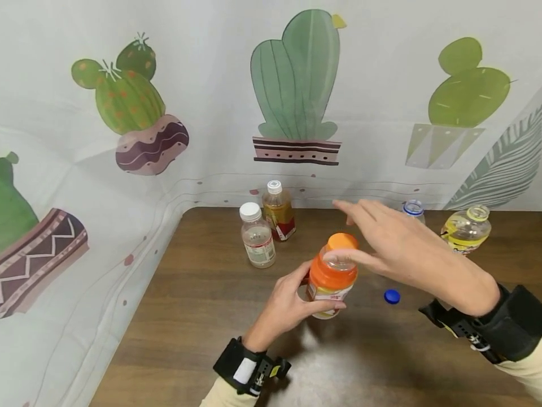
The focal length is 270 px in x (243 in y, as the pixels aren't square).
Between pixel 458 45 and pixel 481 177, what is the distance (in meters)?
0.350

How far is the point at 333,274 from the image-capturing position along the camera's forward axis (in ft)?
1.205

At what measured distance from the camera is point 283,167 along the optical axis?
63.5 cm

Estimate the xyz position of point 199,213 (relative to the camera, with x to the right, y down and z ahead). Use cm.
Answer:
(-20.1, 3.0, 78.0)

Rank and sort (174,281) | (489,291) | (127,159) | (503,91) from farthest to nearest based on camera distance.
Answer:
(174,281) > (127,159) > (503,91) > (489,291)

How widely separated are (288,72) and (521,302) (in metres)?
0.460

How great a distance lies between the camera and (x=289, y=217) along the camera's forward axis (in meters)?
0.639

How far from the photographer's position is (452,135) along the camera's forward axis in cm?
50.7

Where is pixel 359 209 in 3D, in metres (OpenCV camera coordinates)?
(0.106, 0.008, 0.316)

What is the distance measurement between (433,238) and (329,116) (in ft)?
1.100

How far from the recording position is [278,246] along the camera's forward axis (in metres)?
0.680

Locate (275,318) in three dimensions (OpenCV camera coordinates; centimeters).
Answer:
(0.8, 18.5, 39.4)

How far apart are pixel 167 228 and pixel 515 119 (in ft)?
2.580

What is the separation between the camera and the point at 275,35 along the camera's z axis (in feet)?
1.386

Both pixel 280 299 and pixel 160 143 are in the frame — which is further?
pixel 160 143

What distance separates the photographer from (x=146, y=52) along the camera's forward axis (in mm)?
451

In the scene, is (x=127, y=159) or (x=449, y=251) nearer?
(x=449, y=251)

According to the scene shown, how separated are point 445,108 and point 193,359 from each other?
680 millimetres

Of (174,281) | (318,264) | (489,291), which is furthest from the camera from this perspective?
(174,281)

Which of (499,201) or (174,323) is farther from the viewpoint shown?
(499,201)

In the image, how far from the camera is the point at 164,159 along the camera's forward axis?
0.614m

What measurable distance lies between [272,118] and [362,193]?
0.318m

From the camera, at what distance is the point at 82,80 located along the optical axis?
1.433 ft
